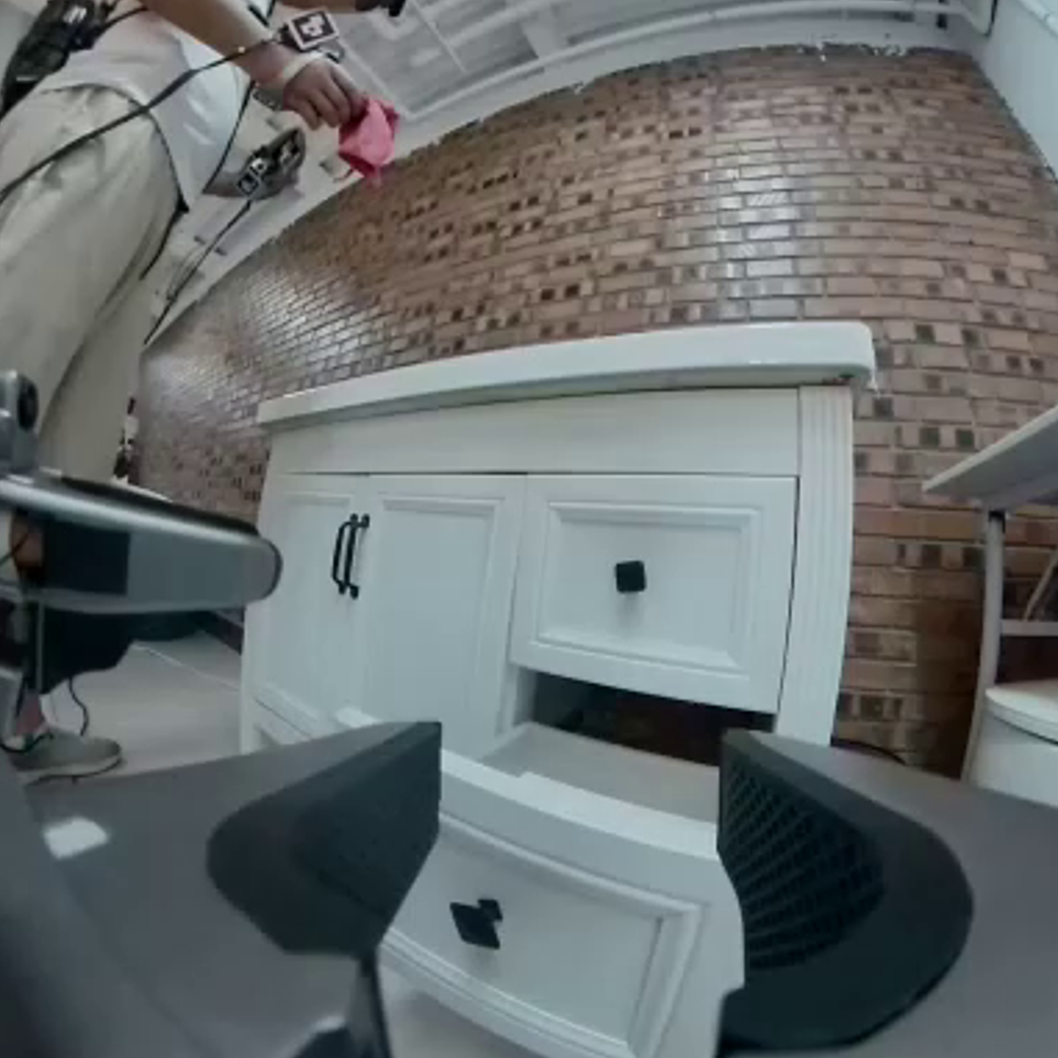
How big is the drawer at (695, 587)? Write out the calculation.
True size ≈ 28.1 cm
Endpoints: (519, 573), (790, 595)
Size in the image = √((790 − 519)² + (595 − 573)²) = 272 px
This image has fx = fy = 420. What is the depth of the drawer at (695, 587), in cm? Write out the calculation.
Distance from the camera = focal length × true size / size in the image = 420 × 28.1 / 272 = 43.4 cm
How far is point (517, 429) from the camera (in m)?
0.50
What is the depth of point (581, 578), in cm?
44.1
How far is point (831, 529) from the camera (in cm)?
34.4
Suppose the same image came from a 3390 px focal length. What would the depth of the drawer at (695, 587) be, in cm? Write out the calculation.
Distance from the camera = focal length × true size / size in the image = 3390 × 28.1 / 272 = 350.2 cm
